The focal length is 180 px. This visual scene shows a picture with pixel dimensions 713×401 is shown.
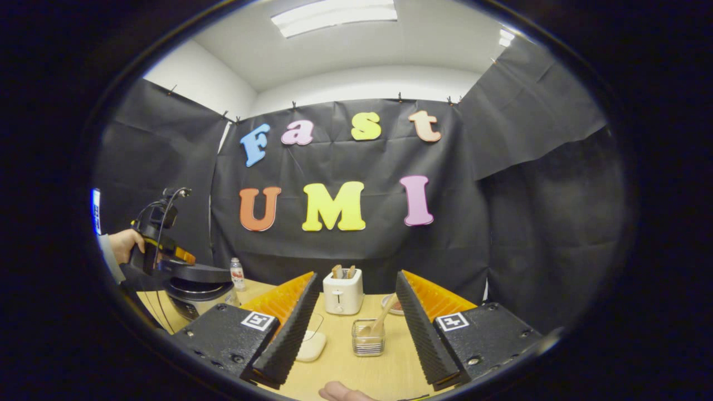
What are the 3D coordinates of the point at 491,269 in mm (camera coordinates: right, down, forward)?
(761, 425, 740)

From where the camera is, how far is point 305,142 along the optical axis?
3.456ft

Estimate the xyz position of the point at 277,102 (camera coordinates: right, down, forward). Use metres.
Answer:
(-0.968, -1.408, 1.701)

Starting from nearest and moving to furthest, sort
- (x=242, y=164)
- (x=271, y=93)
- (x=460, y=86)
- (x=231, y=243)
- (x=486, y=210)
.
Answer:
(x=486, y=210)
(x=231, y=243)
(x=242, y=164)
(x=460, y=86)
(x=271, y=93)

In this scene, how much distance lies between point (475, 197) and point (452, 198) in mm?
153

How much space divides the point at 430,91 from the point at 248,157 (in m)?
1.833

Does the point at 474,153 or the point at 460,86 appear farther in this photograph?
the point at 460,86

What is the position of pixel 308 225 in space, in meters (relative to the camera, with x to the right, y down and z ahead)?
(-0.267, 0.137, 0.956)

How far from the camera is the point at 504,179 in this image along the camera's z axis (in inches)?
26.76

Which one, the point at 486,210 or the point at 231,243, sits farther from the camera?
the point at 231,243

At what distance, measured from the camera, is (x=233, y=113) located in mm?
1520

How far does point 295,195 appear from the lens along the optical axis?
999mm

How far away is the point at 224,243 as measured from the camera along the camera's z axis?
944mm

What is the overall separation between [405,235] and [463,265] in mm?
407

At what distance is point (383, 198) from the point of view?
0.962 metres

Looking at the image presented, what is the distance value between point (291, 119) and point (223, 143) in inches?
24.11

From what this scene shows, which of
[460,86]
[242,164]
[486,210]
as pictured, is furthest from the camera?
[460,86]

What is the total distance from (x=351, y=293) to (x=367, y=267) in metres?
0.367

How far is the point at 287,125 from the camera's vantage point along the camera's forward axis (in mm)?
1092

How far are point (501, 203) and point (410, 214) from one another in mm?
517

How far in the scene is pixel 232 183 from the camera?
3.338 feet

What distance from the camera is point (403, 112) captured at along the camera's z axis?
106.5 cm
